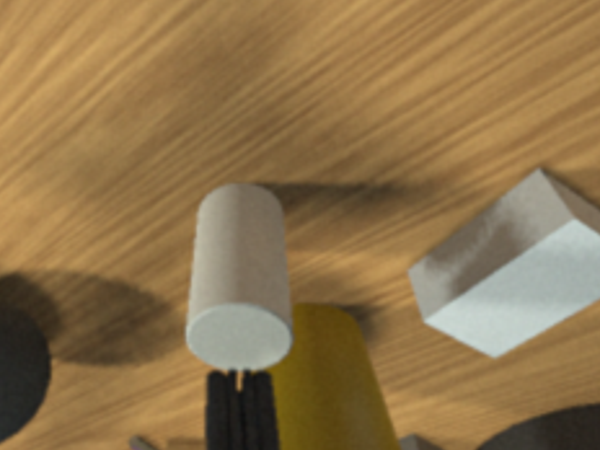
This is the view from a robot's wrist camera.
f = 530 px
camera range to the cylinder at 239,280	13.1 centimetres
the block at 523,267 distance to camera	16.5 centimetres
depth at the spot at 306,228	17.9 centimetres
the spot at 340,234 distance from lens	18.1 centimetres
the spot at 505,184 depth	17.5 centimetres
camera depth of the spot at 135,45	13.4 centimetres
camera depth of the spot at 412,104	15.4 centimetres
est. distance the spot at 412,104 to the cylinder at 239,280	6.7 centimetres
